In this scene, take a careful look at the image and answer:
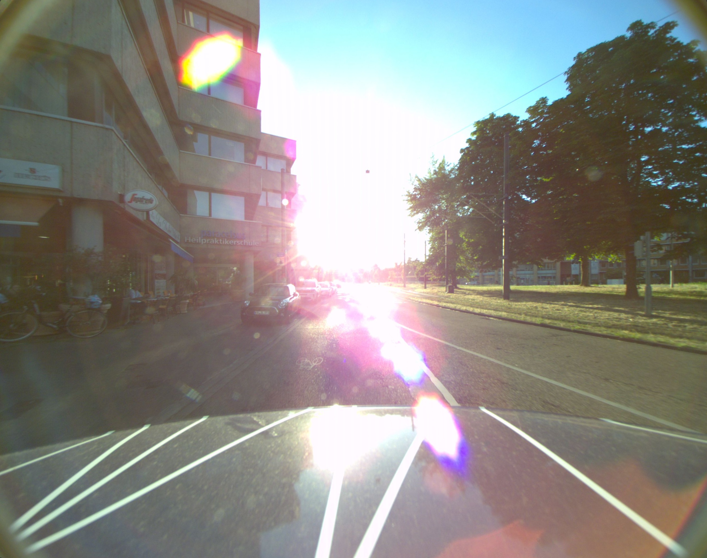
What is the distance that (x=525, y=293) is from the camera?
20536mm

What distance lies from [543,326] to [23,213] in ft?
48.6

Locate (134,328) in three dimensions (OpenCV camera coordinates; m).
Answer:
(-7.11, 1.51, 8.03)

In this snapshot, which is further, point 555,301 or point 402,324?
point 555,301

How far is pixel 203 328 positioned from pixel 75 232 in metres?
4.15

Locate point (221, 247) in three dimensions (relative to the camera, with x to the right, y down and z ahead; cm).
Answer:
(-870, -223, 1613)

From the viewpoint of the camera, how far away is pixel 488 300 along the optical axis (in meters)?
17.7

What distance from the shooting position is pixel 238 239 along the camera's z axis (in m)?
16.5

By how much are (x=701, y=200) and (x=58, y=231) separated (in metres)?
22.9

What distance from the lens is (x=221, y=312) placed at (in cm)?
1218

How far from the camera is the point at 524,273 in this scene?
79.5 metres

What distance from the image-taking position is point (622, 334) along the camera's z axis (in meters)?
7.49

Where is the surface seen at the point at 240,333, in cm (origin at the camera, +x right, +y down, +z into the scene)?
(-371, 168, 804)

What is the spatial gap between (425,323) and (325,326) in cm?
380

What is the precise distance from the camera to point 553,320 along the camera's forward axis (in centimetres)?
1001

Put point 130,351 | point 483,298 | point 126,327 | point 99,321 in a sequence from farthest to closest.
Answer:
point 483,298, point 126,327, point 99,321, point 130,351

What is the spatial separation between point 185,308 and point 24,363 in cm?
618

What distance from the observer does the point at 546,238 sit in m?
15.6

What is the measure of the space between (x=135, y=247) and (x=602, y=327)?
773 inches

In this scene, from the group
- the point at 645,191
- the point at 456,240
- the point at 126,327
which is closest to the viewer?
the point at 126,327

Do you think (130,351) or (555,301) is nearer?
(130,351)

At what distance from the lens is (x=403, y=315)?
11.7 meters

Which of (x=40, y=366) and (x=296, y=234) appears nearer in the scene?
(x=40, y=366)
